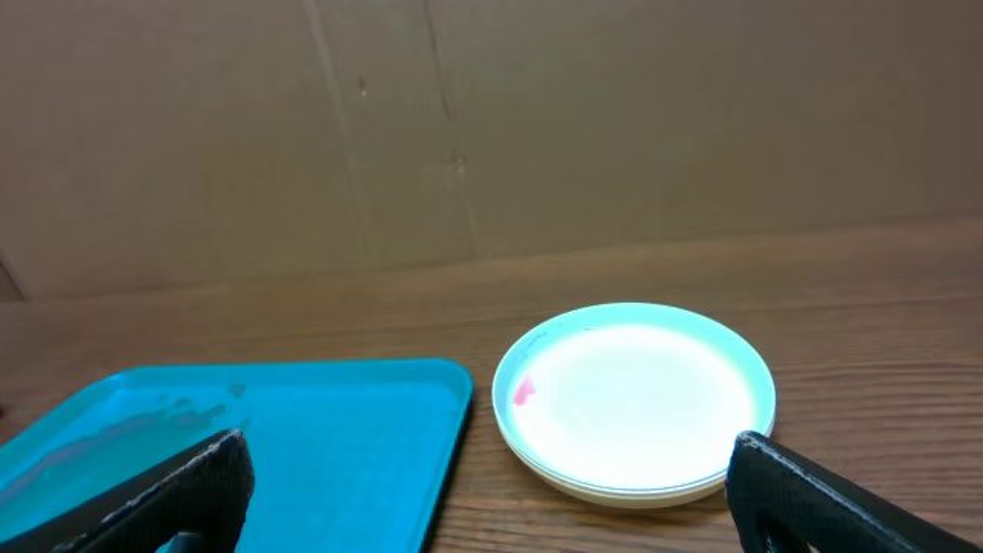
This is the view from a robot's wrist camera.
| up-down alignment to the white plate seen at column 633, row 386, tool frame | down: 155 millimeters |
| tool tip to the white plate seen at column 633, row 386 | 295 millimeters |
